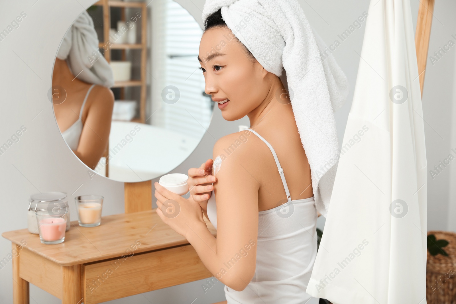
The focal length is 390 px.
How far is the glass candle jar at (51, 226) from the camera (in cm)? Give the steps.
Opposite edges: (57, 209), (57, 243)
Actual size ~ 10.3 cm
Apparent size = 243 - 209 = 34 px
Depth = focal length * actual size / apparent size = 390 * 10.3 / 34 = 118.1 cm
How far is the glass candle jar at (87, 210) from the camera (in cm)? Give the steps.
Opposite edges: (89, 194), (89, 227)
Actual size ~ 11.1 cm
Apparent size = 227 - 194 = 33 px
Depth = focal length * actual size / apparent size = 390 * 11.1 / 33 = 131.2 cm
